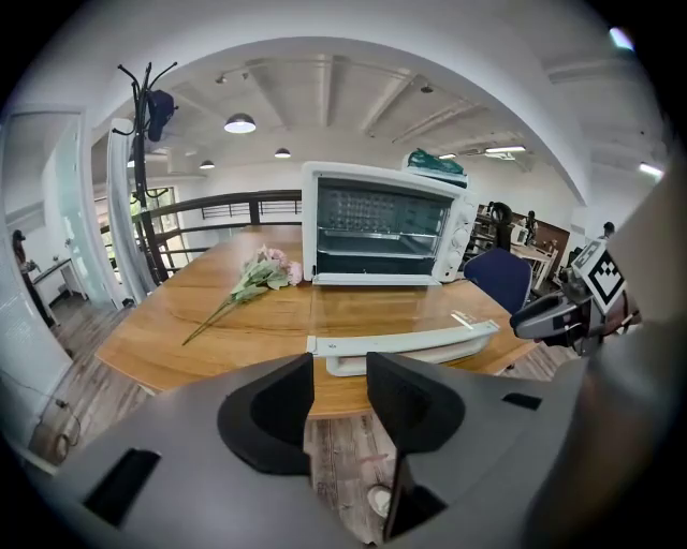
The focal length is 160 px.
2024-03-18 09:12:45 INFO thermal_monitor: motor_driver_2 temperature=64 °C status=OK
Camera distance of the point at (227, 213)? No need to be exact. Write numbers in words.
five hundred seventy-eight centimetres
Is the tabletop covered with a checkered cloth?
No, the wooden tabletop has no cloth on it.
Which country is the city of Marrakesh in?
Marrakesh is in Morocco.
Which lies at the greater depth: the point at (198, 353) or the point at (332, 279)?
the point at (332, 279)
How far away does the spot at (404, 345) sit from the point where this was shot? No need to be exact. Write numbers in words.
eighteen centimetres
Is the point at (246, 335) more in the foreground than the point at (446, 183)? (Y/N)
Y
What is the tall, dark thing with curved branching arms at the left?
A coat rack
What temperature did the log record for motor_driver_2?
The log recorded 64 °C for motor_driver_2.
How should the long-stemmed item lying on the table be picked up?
Grip it gently by the stem so the petals aren't crushed.
